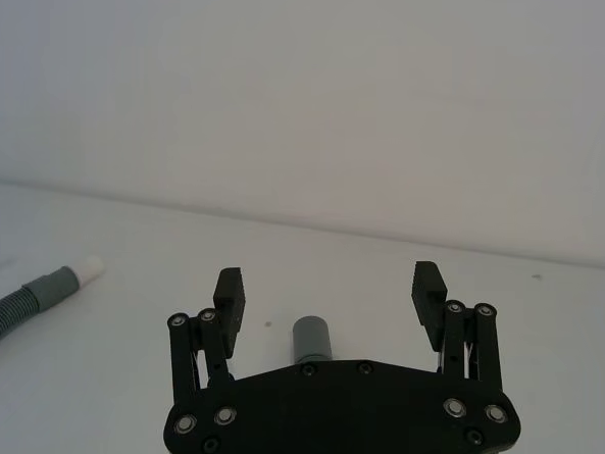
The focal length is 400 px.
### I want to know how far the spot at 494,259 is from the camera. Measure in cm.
40.3

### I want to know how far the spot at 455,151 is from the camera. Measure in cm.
37.8

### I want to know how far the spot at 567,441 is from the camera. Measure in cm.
22.0

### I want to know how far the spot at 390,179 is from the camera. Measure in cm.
41.6

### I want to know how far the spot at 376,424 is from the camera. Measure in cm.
9.9

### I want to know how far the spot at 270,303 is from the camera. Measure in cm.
34.9

